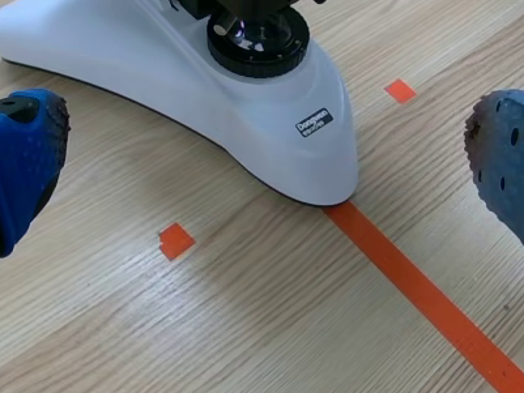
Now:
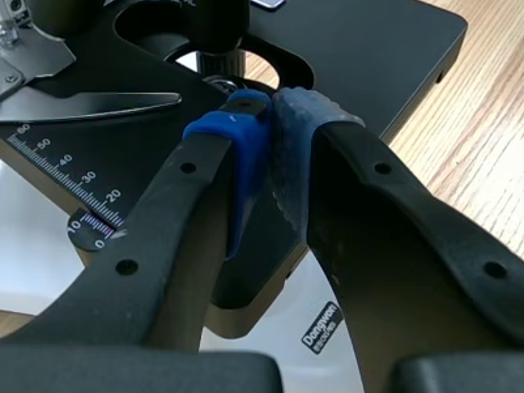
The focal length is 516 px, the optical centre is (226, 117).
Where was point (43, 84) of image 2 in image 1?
out of view
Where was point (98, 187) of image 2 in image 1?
out of view
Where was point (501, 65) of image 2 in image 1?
out of view
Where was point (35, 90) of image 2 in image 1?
out of view
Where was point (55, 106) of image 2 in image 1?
out of view
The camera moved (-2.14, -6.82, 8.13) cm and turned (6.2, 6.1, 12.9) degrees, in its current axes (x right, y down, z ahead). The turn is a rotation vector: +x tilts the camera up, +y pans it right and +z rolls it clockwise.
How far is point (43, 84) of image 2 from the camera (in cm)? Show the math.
In image 1: out of view, so can't triangulate
Depth: about 16.5 cm
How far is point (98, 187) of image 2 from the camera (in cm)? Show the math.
In image 1: out of view, so can't triangulate
Depth: about 13.7 cm
